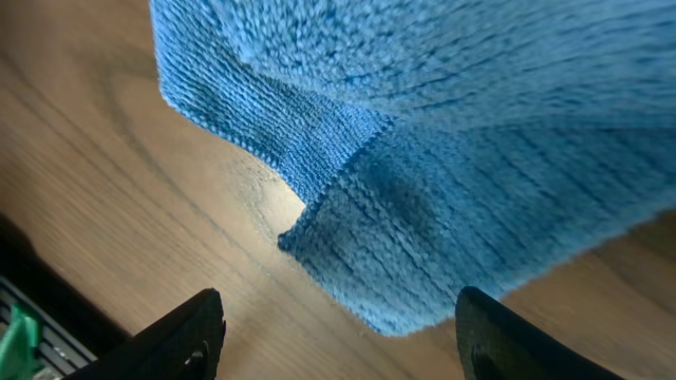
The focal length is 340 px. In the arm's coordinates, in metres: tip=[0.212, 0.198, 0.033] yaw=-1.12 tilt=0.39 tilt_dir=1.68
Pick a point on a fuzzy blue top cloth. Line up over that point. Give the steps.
Fuzzy blue top cloth: at (386, 126)
Going straight down, the gripper lands at: (378, 242)
Error right in the image ~ 0.004 m
Error up in the image ~ 0.048 m
Image right, in the arm's axes = (cos(yaw), sin(yaw)) = (cos(-1.12), sin(-1.12)) = (0.436, -0.900)
Image up, in the arm's axes = (-sin(yaw), cos(yaw)) = (0.900, 0.436)
Move = error right * image right + error up * image up = 0.004 * (0.436, -0.900) + 0.048 * (0.900, 0.436) = (0.045, 0.017) m
New position = tip + move = (0.212, 0.198) + (0.045, 0.017) = (0.257, 0.215) m
Length of the move = sqrt(0.045**2 + 0.017**2) = 0.048 m
Lined up to begin with (within 0.02 m)? 0.048 >= 0.02, so no
